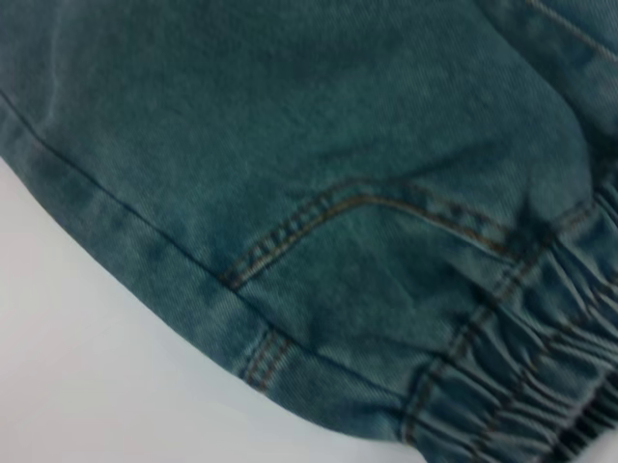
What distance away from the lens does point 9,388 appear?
0.244m

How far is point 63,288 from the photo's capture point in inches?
9.64

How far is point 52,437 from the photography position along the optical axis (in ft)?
0.774

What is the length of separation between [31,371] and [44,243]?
0.174 feet

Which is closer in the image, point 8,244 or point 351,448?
point 351,448

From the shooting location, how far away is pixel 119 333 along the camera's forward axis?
23.6cm

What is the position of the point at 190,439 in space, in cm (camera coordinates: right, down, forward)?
(-4.7, 7.8, 22.3)

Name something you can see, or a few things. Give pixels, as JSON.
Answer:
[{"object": "elastic band", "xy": [521, 385]}, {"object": "stitched pocket", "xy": [367, 207]}]

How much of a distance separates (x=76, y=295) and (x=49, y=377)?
0.035 metres

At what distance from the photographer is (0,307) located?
25.0 centimetres

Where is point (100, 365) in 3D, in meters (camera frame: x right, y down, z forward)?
(-0.086, 0.053, 0.236)

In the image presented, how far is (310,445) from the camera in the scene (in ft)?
0.698

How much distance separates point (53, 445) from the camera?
0.772 feet

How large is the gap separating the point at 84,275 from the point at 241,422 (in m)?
0.090

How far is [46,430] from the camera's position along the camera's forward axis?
0.237m

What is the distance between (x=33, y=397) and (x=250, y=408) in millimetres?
93
